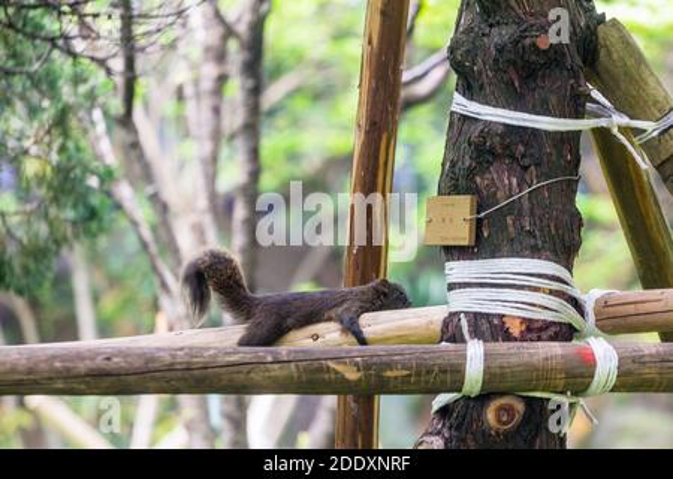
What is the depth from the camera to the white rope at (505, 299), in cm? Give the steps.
Edge pixels: (445, 280), (585, 302)
True span across the line of sight: about 28.6 cm
Span in pixels = sqrt((585 - 445)^2 + (302 - 280)^2) = 142 px
Focal length: about 2120 px
Depth = focal length * true span / span in pixels = 2120 * 28.6 / 142 = 427.0 cm
